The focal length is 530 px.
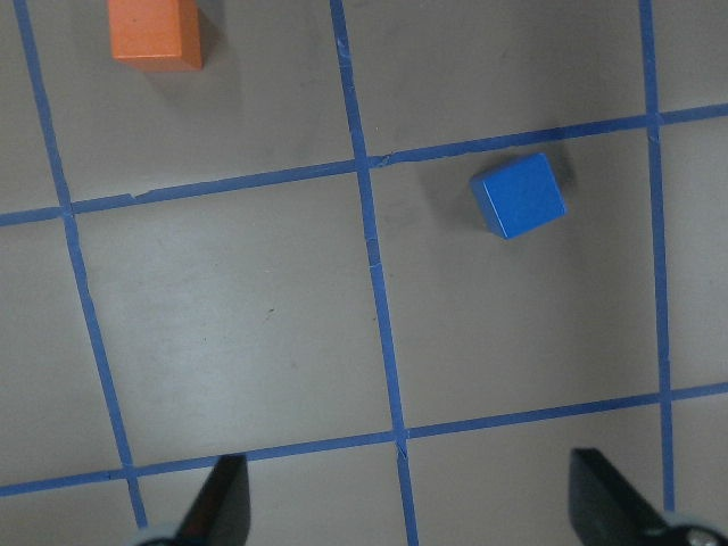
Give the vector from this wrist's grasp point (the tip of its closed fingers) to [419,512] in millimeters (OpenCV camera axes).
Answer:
(37, 163, 327)

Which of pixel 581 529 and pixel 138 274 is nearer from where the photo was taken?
pixel 581 529

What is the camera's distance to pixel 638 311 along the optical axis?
45.5 centimetres

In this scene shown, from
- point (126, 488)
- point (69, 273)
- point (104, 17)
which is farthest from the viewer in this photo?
point (126, 488)

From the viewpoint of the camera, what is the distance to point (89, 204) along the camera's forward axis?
0.43 metres

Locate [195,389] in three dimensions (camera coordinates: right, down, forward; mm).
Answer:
(-150, 102, 464)

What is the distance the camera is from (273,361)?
46.0cm

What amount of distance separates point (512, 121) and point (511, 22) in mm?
75

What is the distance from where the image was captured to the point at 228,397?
1.528 feet

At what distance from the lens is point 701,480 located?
484 millimetres

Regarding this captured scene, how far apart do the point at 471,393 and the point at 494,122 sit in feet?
0.76

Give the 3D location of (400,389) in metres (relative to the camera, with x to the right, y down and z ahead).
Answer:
(0.030, 0.103, 0.466)

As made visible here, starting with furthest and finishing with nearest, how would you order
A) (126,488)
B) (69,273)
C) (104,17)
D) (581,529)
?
(126,488) → (69,273) → (104,17) → (581,529)

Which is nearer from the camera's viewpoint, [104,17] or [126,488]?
[104,17]

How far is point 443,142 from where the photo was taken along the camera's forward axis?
1.406 ft

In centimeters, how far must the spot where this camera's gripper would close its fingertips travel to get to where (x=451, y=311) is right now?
30.1

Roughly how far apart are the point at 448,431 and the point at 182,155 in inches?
12.93

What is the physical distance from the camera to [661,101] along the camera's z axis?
42.4 centimetres

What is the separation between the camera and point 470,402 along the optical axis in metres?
0.47

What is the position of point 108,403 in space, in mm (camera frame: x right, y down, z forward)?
(-227, 115, 466)

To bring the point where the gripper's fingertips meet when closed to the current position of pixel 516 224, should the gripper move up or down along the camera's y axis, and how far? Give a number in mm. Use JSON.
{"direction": "up", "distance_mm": 93}

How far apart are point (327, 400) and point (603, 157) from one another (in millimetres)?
310

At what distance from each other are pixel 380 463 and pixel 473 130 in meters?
0.30

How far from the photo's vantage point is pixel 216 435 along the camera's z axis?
1.549 feet

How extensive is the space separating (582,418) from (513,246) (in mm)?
170

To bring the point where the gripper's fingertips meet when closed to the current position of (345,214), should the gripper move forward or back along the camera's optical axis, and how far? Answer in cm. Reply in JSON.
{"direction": "forward", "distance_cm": 27.8}

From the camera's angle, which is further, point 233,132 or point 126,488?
point 126,488
